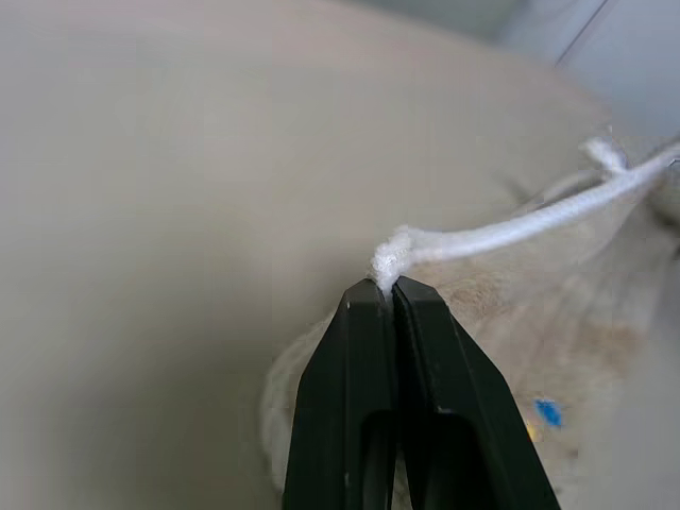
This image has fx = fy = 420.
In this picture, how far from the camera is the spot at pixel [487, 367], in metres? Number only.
0.066

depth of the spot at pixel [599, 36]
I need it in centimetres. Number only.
83.1

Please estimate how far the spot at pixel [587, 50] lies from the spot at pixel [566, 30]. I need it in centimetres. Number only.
5.9

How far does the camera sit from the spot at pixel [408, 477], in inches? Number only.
2.8

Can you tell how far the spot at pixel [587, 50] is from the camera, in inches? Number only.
33.1

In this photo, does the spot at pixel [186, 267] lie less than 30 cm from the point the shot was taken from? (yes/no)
Yes

